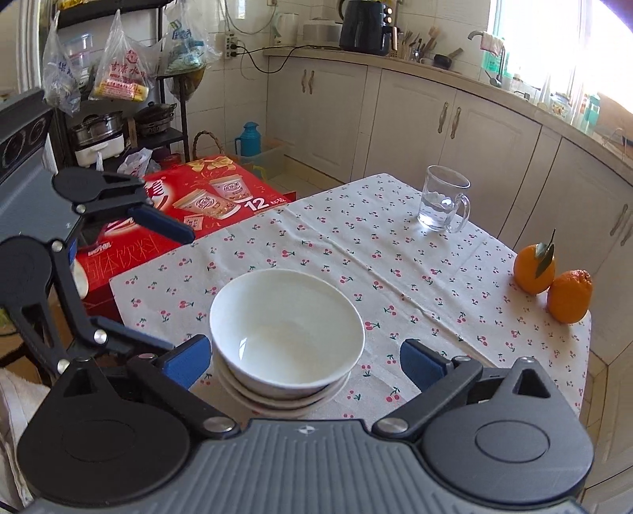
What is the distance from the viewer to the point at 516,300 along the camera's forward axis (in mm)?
373

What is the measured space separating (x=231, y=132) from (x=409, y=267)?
1682 mm

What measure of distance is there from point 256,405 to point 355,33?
1.542 meters

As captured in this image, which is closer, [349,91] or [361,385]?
[361,385]

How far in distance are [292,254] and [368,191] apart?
0.252 meters

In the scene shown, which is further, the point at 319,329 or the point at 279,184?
the point at 279,184

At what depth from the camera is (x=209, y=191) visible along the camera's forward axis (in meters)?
0.568

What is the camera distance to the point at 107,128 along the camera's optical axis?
89.8 centimetres

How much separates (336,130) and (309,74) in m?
0.379

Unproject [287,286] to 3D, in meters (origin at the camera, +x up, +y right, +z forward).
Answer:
(-0.012, -0.016, 0.246)

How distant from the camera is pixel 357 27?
3.400ft

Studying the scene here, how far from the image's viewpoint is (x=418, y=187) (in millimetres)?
1250

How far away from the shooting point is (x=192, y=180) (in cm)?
60.1

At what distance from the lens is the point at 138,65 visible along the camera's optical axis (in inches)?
31.72

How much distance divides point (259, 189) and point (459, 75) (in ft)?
3.009

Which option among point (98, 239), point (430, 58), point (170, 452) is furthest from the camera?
point (430, 58)

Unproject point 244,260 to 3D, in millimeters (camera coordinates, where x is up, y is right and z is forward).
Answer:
(16, -82, 385)

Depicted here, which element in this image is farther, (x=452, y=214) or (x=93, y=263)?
(x=452, y=214)

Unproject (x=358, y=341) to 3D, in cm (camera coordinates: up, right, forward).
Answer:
(-4.8, 3.6, 20.1)

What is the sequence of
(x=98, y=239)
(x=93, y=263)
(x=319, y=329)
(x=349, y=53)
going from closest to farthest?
(x=319, y=329) → (x=93, y=263) → (x=98, y=239) → (x=349, y=53)

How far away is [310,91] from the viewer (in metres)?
1.434

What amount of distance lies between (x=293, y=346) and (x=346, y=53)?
4.692 feet

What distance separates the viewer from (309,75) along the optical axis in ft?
4.505
